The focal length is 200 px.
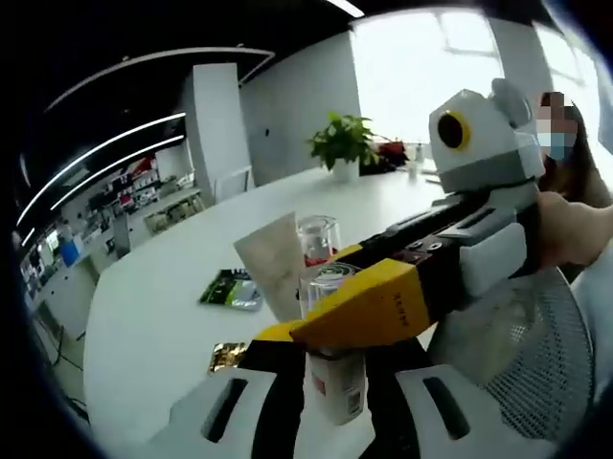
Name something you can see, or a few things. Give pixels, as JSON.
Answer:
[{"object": "white table", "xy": [154, 315]}]

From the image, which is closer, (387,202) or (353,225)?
(353,225)

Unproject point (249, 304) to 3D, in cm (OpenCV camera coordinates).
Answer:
(-13.6, 12.5, 32.9)

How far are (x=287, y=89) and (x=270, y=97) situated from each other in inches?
13.83

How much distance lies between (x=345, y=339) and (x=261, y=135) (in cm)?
338.2

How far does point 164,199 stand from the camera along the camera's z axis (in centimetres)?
210.1

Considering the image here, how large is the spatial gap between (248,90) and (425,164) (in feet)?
10.439

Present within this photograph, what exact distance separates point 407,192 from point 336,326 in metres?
0.792

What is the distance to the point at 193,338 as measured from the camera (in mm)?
259

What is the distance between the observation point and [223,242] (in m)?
0.580

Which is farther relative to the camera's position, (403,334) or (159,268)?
(159,268)

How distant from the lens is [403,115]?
1.850 m

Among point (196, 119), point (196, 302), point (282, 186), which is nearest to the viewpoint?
point (196, 302)

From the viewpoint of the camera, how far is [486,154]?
0.264 feet

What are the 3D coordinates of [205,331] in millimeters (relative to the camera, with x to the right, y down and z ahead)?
(-208, 167, 276)

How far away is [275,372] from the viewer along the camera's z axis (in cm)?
6.1

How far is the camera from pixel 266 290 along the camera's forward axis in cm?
15.3

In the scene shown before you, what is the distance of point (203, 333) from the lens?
272mm
